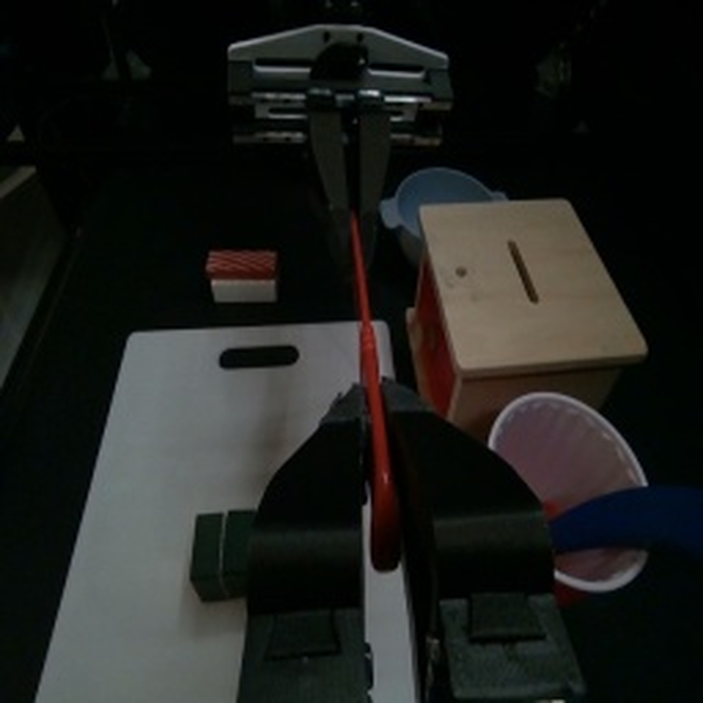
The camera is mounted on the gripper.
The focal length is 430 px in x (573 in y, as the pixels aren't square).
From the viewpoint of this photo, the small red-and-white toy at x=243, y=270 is 17.6 in away.
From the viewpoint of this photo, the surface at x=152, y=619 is 12.0 in away.
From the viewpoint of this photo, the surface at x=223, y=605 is 12.3 in away.
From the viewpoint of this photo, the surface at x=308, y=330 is 17.7 in away.
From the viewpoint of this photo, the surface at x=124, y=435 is 14.9 in away.
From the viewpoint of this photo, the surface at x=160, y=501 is 13.8 in away.
